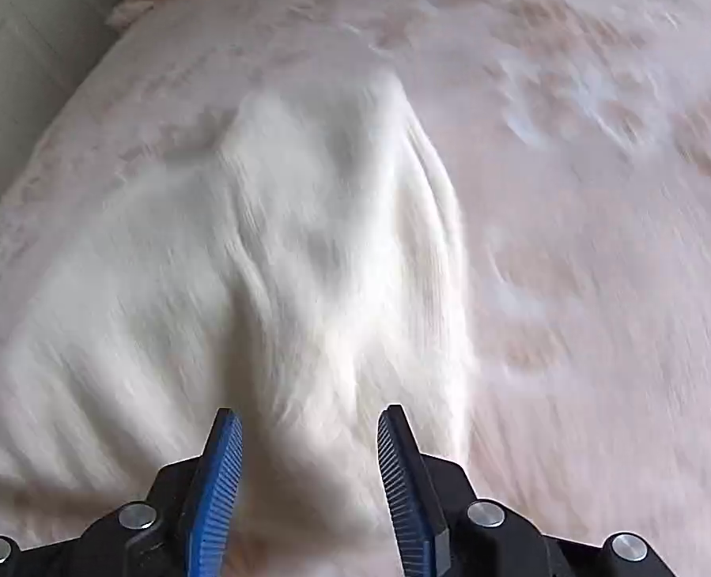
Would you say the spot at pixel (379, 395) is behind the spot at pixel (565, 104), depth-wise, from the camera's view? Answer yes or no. No
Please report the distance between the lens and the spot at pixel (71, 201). 43.2 cm
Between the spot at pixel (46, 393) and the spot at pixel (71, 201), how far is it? 31.2 cm
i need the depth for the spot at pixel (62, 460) 18.7 cm
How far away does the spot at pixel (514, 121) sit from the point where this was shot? 25.8 cm
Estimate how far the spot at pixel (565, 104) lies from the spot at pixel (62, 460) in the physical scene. 32.5 cm
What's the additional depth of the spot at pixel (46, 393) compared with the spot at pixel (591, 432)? 4.0 cm
